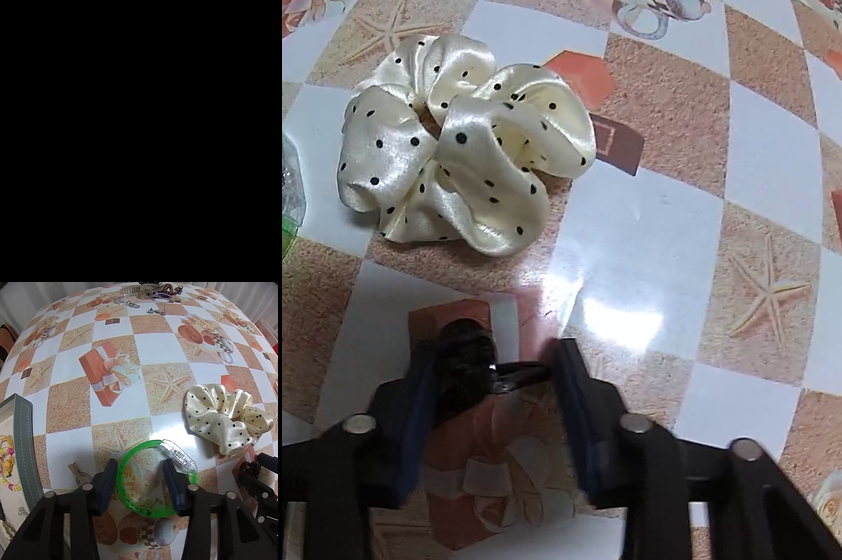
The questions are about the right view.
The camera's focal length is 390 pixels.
Operator: i need the depth for the surface at x=774, y=471
Give it in mm.
Robot: roughly 67 mm
Operator: For my depth test, please say which of the surface at x=780, y=460 and the surface at x=430, y=152 is the farther object.
Robot: the surface at x=780, y=460
Operator: What's the 3D distance the surface at x=586, y=5 to the surface at x=645, y=112? Give it in mm.
Robot: roughly 68 mm
Operator: How long would a straight line from the surface at x=430, y=152 to the surface at x=780, y=460 be? Give it in mm.
Robot: roughly 188 mm
Operator: Is the surface at x=645, y=112 out past 80 mm from the camera?
Robot: yes
Operator: which one is more distant the surface at x=586, y=5 or the surface at x=298, y=61
Robot: the surface at x=586, y=5
Operator: depth of the surface at x=743, y=49
Give it in mm.
Robot: roughly 169 mm
Operator: How far is the surface at x=743, y=49 located from the surface at x=774, y=471? Give it in mm.
Robot: roughly 202 mm
